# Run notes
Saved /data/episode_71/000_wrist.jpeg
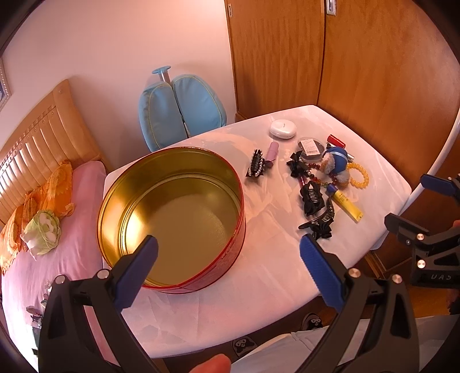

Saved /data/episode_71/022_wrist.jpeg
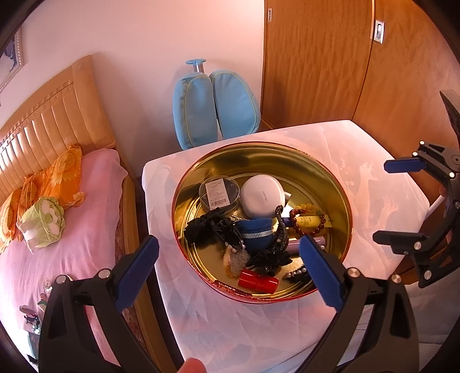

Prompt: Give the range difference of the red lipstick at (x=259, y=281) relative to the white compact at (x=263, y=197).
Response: -3.2 in

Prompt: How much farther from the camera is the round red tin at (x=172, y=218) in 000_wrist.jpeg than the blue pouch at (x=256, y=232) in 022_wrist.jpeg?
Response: 4.2 in

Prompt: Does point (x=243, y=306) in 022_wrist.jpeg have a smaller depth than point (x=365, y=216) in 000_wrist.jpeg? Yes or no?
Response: yes

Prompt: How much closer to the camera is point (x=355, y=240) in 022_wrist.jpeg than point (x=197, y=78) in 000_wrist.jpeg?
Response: 18.7 in

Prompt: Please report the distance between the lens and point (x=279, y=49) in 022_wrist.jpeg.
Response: 30.9 in

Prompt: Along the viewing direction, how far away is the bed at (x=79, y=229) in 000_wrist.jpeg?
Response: 23.0 in

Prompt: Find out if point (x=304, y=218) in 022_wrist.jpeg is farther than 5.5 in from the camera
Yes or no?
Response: yes

